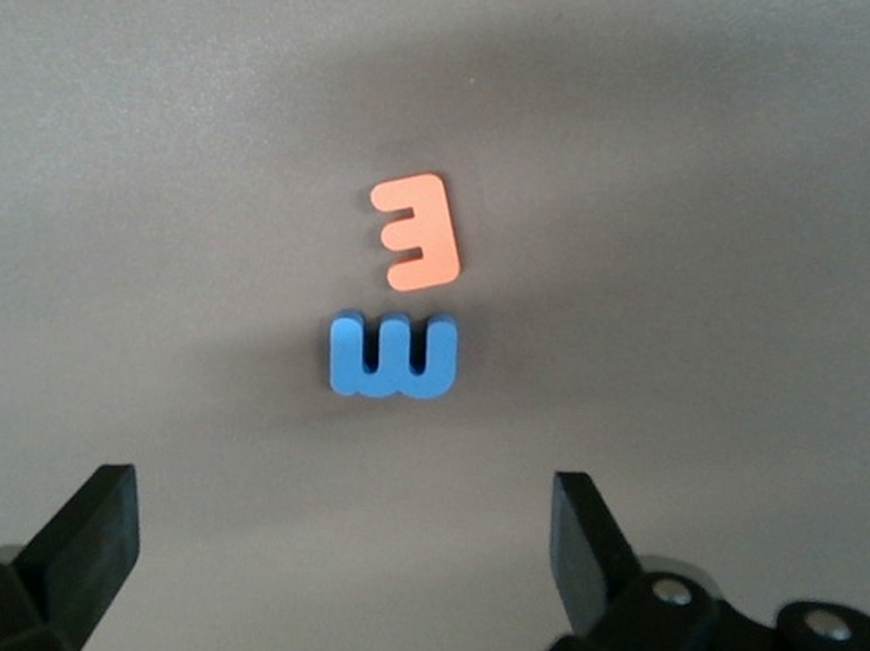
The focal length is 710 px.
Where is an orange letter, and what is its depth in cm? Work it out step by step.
Position in the image: (426, 231)
Edge pixels: (405, 179), (426, 286)
Size in pixels = √((426 − 405)² + (286 − 179)²) = 109 px
True size ≈ 3.1 cm
Depth = focal length × true size ÷ size in pixels = 710 × 3.1 ÷ 109 = 20.2 cm
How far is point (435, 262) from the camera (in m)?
0.200
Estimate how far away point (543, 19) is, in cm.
19.1
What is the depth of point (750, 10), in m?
0.188
